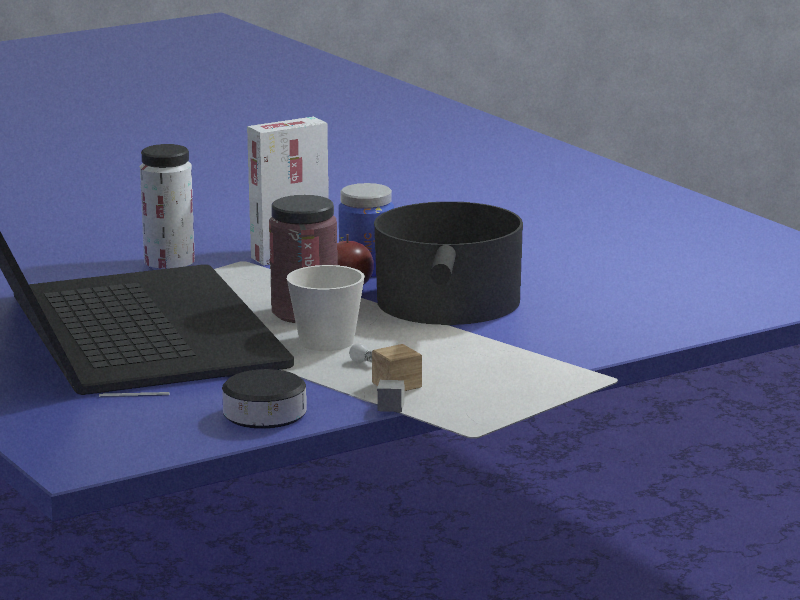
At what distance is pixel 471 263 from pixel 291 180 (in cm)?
32.2

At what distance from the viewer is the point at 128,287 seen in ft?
9.299

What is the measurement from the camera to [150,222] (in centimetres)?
291.5

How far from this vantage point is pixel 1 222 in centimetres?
313.5

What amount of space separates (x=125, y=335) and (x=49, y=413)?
20.7 centimetres

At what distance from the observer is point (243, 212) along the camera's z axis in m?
3.167

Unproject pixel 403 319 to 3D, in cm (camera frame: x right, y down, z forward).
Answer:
(0.4, 2.2, 275.8)

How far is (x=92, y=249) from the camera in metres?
3.022

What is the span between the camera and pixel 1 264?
270.9 centimetres

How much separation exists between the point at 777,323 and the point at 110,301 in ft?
2.481

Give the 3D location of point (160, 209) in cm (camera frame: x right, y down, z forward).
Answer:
(-28.5, -10.8, 290.4)

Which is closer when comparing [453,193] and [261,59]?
[453,193]

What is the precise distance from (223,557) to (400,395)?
47.42 inches

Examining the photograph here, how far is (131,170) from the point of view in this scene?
11.032ft

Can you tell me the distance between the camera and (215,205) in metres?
3.199

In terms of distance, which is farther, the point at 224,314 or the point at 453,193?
the point at 453,193
